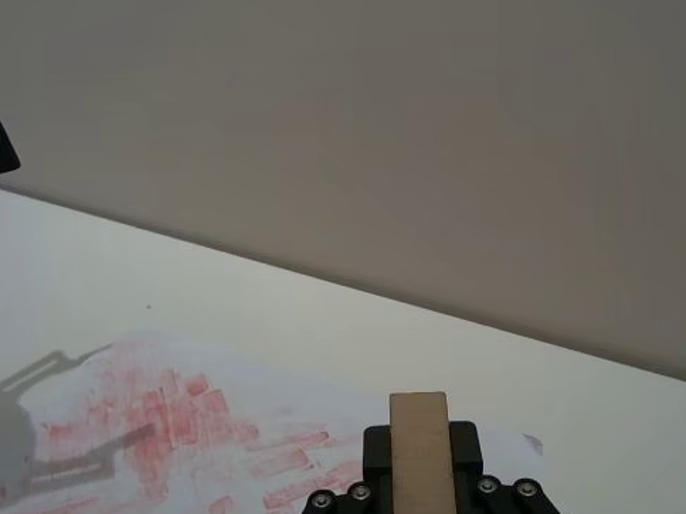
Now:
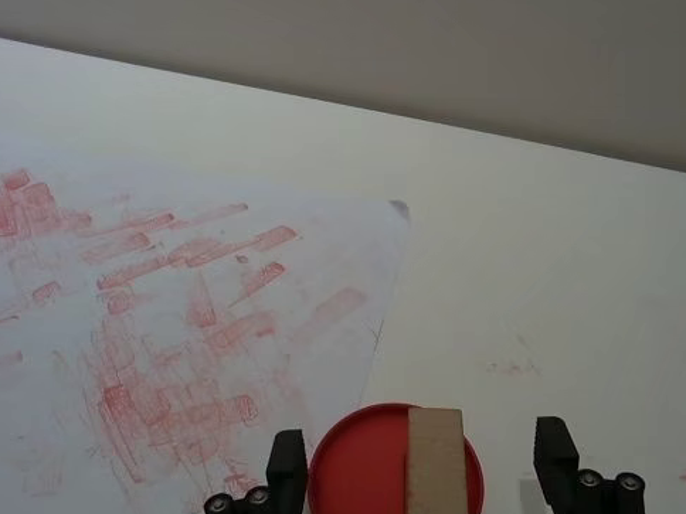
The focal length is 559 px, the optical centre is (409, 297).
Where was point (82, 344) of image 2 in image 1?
out of view
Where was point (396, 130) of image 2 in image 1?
[522, 352]
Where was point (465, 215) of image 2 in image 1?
[593, 453]
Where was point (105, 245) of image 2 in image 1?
[271, 461]
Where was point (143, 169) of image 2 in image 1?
[302, 381]
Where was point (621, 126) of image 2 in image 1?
out of view
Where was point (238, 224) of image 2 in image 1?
hidden
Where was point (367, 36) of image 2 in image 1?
[499, 262]
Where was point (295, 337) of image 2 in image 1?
out of view
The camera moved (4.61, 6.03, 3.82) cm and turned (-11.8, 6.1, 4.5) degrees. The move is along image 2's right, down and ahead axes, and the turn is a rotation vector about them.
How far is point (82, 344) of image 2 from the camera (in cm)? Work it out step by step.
Match in image 1: out of view, so can't triangulate
Estimated depth ≈ 24.1 cm
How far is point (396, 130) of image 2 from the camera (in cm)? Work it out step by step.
Match in image 1: (522, 352)
Lens distortion: small
Corrected for the turn = (522, 352) rotated by (11.8, -6.1, -4.5) degrees = (461, 230)
Parallax in y = 230 - 130 = 100 px
Pixels from centre = 230 - 297 = -67 px
Depth = (focal length × move down - pixels from centre × move ahead) / parallax = (559 × 6.03 - (-67) × 3.82) / 100 = (3370.77 - (-255.94)) / 100 = 3626.71 / 100 = 36.3 cm
